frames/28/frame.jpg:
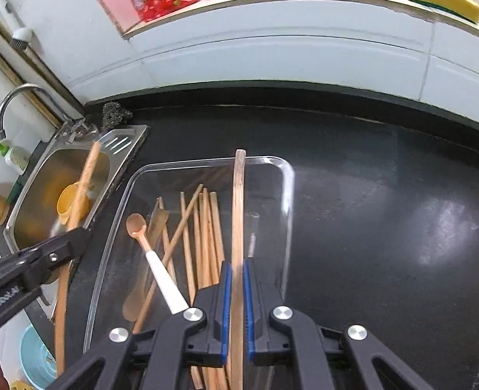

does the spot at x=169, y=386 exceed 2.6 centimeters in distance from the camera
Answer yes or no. yes
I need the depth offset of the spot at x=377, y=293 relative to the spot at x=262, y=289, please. about 9.6 centimeters
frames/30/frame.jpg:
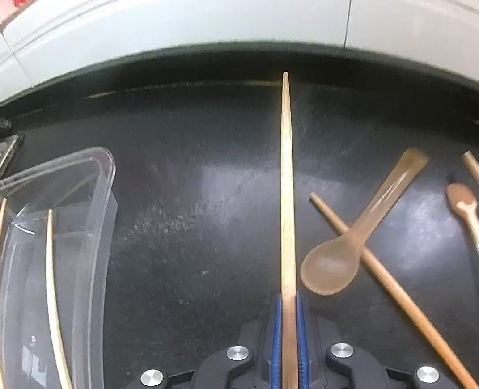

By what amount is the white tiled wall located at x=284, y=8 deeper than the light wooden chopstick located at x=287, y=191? about 5.7 centimeters
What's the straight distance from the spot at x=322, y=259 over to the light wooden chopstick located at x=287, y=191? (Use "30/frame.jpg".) about 5.0 centimeters
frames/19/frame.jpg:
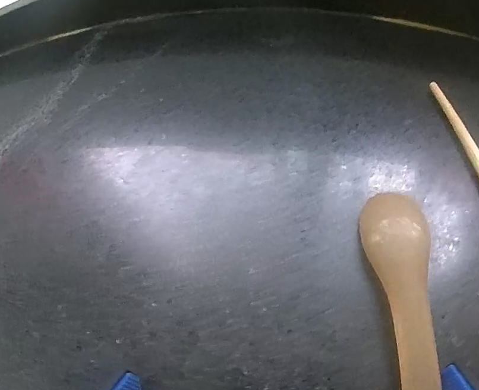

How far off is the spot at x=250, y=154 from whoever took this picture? about 15.1 centimeters
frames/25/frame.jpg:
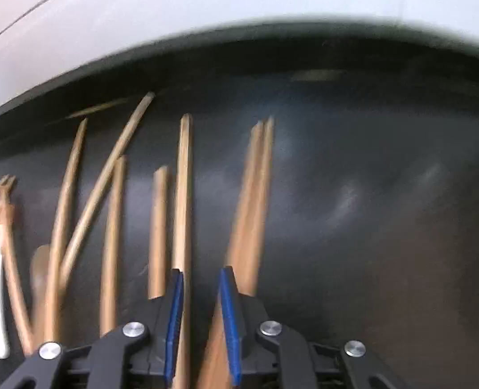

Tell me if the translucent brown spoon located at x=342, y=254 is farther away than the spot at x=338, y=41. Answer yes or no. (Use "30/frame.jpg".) no
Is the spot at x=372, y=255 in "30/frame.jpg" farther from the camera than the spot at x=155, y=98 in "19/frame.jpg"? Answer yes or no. no
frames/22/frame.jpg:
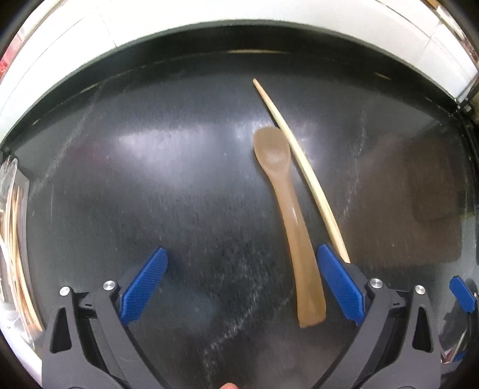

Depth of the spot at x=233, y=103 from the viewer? about 14.5 centimeters
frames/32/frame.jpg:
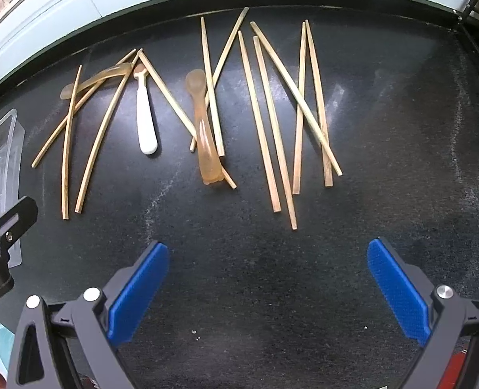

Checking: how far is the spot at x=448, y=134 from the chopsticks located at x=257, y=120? about 22.0 centimeters
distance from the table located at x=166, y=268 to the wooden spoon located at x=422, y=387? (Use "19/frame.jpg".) about 9.4 centimeters
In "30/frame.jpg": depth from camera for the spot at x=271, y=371 about 7.0 centimeters
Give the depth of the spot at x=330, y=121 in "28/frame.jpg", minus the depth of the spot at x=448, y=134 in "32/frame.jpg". 12.1 centimeters
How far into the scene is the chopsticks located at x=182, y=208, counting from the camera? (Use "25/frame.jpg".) about 13.6 centimeters
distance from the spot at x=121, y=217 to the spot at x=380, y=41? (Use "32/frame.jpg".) about 37.1 centimeters
